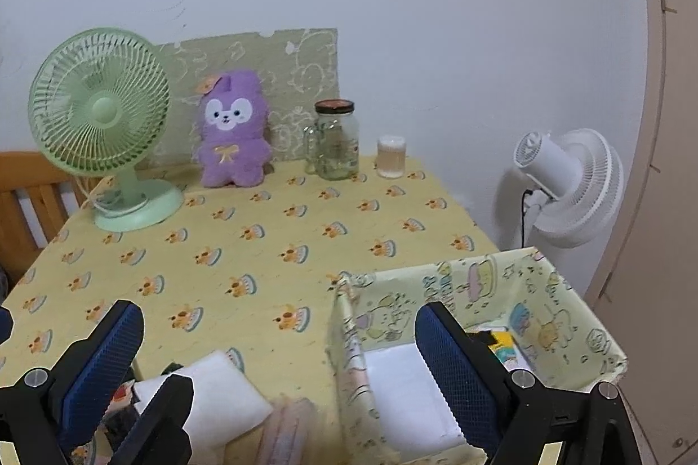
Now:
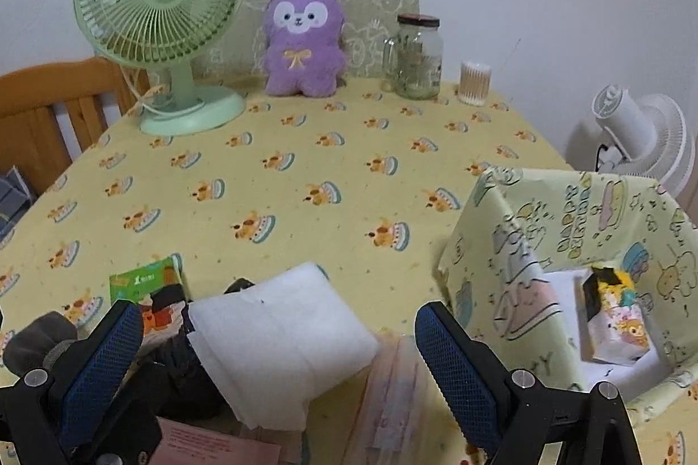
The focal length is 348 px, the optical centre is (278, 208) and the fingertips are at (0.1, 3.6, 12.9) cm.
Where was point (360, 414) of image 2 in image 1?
[258, 455]
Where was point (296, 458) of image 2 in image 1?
out of view
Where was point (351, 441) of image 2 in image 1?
out of view
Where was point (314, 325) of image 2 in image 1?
[219, 396]
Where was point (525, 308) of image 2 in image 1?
[350, 386]
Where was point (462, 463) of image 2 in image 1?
out of view
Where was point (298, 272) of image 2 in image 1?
[209, 358]
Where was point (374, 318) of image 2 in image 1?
[273, 387]
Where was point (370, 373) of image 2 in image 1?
[265, 428]
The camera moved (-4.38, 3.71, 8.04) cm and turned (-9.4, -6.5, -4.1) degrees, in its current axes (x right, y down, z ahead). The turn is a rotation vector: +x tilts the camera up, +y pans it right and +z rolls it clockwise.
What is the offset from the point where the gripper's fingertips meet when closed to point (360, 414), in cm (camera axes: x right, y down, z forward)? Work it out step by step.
Match in image 1: (258, 455)
Lens distortion: too large to triangulate
Depth by eye ≈ 15.5 cm
Right of the camera ≈ 4.3 cm
Down from the camera ≈ 10.7 cm
From the fingertips = (right, down, depth) − fingertips = (4.3, 10.7, 15.5) − (0.1, 3.6, 12.9) = (4.2, 7.1, 2.6) cm
Would the fingertips close on that exact spot? no
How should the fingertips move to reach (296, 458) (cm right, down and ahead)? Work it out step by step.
Match in image 1: out of view, so can't triangulate
Depth by eye ≈ 14.5 cm
Right of the camera ≈ 0.9 cm
Down from the camera ≈ 12.9 cm
From the fingertips = (right, down, depth) − fingertips = (0.9, 12.9, 14.5) − (0.1, 3.6, 12.9) = (0.8, 9.3, 1.6) cm
Would the fingertips close on that exact spot? no
